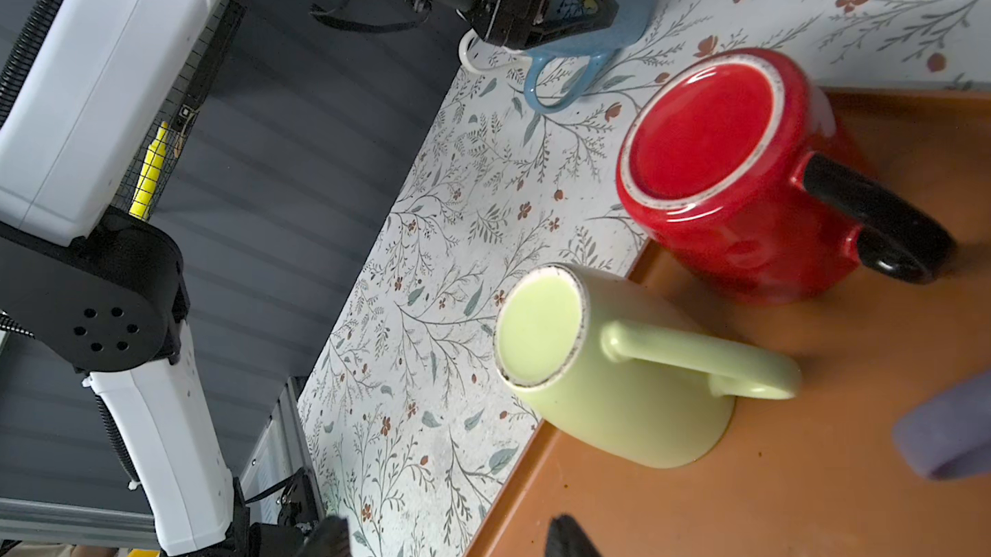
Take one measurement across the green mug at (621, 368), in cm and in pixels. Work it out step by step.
True size ≈ 12.1 cm
Opposite edges: (501, 310), (728, 420)
Size in pixels = √((728 − 501)² + (420 − 310)²) = 252 px
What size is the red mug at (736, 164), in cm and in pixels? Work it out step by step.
True size ≈ 11.4 cm
Opposite edges: (665, 84), (839, 280)
Size in pixels = √((839 − 665)² + (280 − 84)²) = 262 px
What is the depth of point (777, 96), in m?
0.175
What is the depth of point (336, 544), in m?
0.089
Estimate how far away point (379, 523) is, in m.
0.432
